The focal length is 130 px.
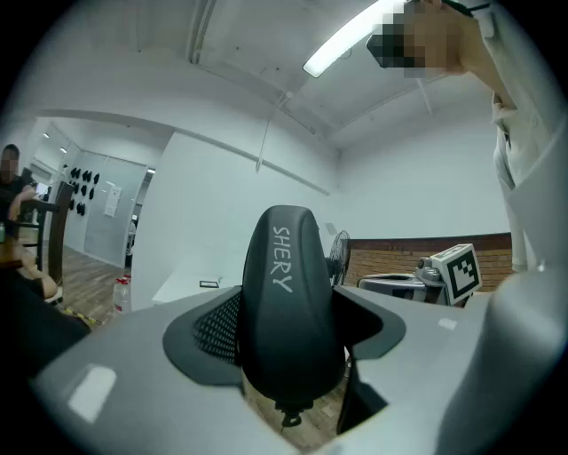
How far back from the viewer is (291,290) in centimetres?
8.5

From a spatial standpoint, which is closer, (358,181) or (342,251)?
(342,251)

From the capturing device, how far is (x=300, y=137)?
5.602 feet

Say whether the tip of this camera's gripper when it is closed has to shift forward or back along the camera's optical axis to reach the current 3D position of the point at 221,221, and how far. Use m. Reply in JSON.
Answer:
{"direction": "forward", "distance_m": 1.077}

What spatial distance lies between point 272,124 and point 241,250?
61.79 inches

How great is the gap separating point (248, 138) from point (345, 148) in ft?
5.59

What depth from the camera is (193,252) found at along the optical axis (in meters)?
1.04

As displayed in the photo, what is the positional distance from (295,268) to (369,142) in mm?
2467

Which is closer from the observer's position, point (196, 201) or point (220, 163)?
point (196, 201)

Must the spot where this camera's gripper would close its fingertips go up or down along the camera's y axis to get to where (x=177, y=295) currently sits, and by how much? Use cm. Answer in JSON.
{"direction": "down", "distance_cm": 34.8}

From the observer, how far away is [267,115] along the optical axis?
4.755 feet

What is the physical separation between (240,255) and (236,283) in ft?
0.93

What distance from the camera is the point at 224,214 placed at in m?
1.21

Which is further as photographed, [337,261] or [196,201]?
[337,261]

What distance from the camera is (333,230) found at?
188.5 centimetres

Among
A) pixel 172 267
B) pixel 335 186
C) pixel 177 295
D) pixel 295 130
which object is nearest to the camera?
pixel 177 295

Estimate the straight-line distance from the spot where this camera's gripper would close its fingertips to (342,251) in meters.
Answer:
1.26

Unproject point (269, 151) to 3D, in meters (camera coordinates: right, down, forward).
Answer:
(-0.180, -0.874, 1.441)

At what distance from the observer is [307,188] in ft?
5.87

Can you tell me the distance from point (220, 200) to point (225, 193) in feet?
0.29

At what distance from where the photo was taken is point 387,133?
1453mm

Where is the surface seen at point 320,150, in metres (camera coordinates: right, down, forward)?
(0.568, -1.195, 1.913)

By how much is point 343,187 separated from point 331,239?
828mm

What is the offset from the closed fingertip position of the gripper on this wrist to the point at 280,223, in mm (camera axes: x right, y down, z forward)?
(-12, -56, 2)

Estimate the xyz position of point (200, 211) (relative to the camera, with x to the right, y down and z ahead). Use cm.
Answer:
(-76.0, -12.9, 108.5)

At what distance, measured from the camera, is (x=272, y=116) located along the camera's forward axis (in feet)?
4.85

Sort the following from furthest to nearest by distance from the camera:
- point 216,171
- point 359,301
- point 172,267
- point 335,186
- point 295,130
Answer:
1. point 335,186
2. point 295,130
3. point 216,171
4. point 172,267
5. point 359,301
